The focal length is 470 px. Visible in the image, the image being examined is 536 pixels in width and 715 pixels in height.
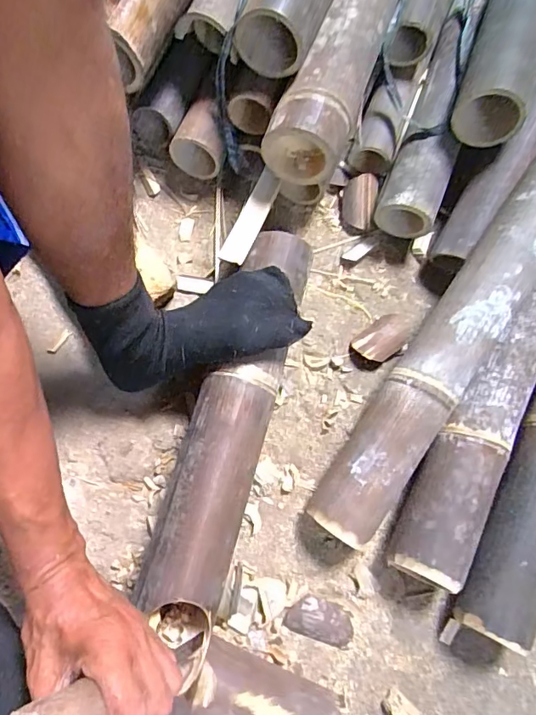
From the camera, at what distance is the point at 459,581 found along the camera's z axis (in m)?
0.48

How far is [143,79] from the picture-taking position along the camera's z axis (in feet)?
1.62

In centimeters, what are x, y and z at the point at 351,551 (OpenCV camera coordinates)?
(8.5, 21.5, 53.5)

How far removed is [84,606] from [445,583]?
0.33m

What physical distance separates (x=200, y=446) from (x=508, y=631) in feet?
1.07

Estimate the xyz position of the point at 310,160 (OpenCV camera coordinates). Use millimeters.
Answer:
(41, -220, 555)

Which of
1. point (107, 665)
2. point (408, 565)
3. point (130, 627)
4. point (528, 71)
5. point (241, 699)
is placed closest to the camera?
point (107, 665)

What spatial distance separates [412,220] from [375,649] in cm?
47.7

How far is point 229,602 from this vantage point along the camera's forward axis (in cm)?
49.4

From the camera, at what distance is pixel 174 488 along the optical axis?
17.74 inches

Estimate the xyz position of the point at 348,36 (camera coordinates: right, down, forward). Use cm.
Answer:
(7.8, -33.7, 52.8)

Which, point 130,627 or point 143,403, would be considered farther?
point 143,403

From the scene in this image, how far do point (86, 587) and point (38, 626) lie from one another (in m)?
0.04

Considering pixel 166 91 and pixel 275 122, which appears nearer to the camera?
pixel 275 122

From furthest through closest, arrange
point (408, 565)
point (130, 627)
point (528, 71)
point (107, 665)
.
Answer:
point (528, 71), point (408, 565), point (130, 627), point (107, 665)

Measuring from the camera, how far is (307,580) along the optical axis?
0.52 meters

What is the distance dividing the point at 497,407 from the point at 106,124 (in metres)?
0.45

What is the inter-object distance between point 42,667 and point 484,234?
1.910ft

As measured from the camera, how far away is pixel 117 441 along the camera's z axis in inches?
21.04

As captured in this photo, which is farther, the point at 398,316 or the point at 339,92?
the point at 398,316

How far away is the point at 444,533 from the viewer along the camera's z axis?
0.48m

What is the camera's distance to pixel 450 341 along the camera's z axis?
0.51 m

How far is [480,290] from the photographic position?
0.52m
